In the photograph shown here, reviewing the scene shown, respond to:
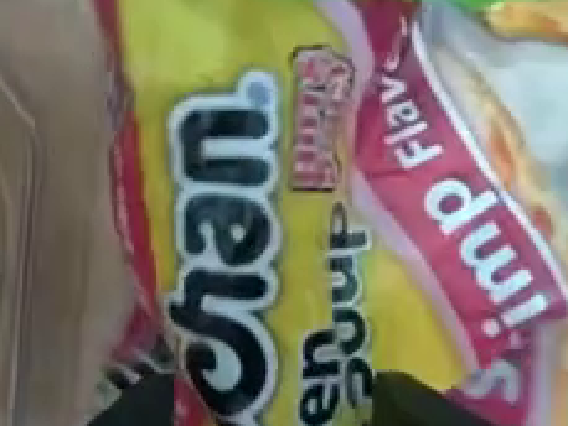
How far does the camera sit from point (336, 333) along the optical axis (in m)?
0.104

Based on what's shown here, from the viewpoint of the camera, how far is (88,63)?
18.7 centimetres

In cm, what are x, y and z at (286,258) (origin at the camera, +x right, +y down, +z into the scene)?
(0.0, 0.6, 10.1)

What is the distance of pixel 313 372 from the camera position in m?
0.103

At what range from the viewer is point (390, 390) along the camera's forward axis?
10.1 cm

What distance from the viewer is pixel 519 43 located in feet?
0.555

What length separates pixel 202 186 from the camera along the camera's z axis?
0.099 m

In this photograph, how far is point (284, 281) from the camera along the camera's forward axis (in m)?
0.101

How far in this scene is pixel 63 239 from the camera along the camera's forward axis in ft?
0.617

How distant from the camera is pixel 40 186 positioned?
0.616 ft

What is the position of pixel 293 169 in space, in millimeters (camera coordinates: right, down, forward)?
(1, -5, 102)

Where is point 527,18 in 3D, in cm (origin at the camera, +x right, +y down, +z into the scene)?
(4.8, -3.8, 16.9)
